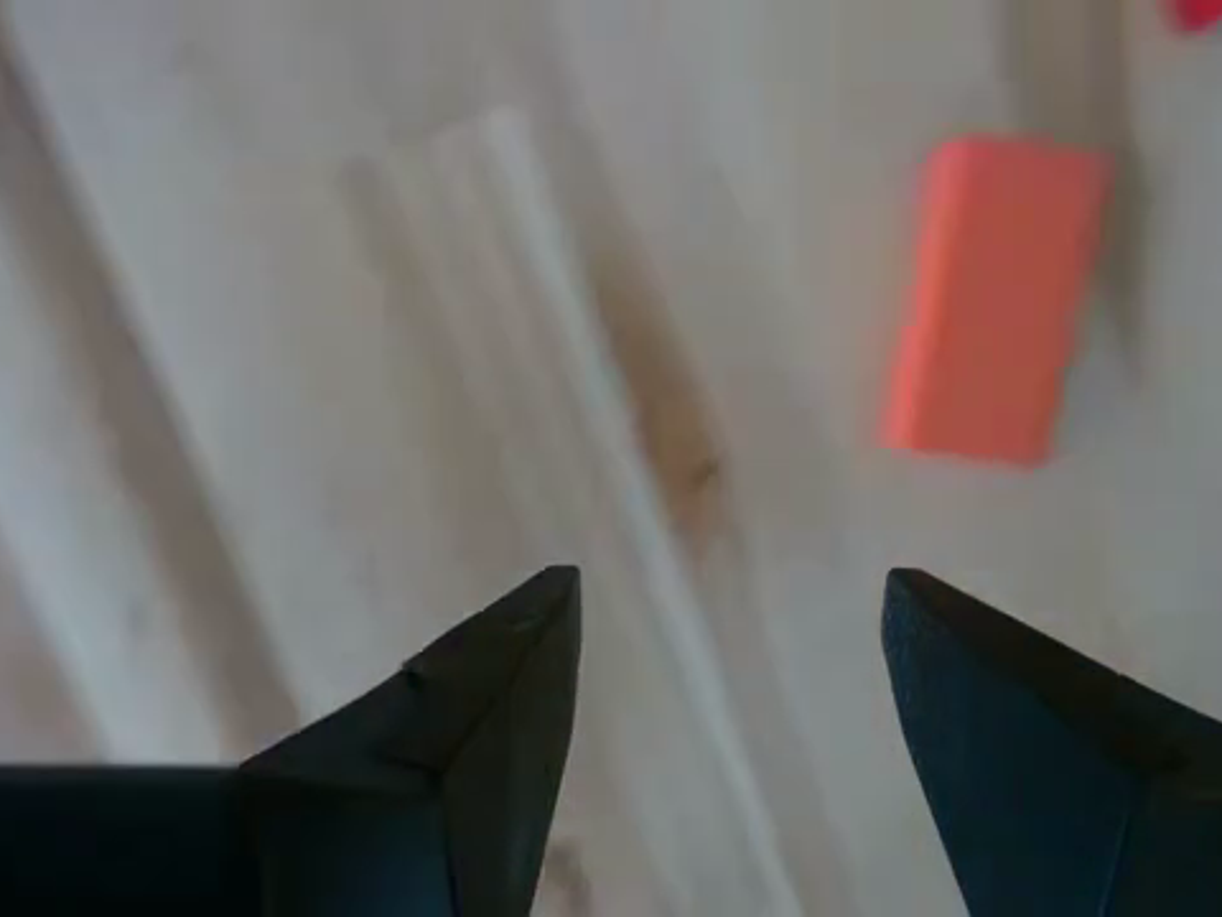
Please estimate the real-world length of the orange block at (x=999, y=301), taking its longest visible dimension. Tell me briefly.

Measured along its longest side, the orange block at (x=999, y=301) is about 6.2cm.

Before the grasp: does the orange block at (x=999, y=301) fit within a 1cm grip aperture?

no

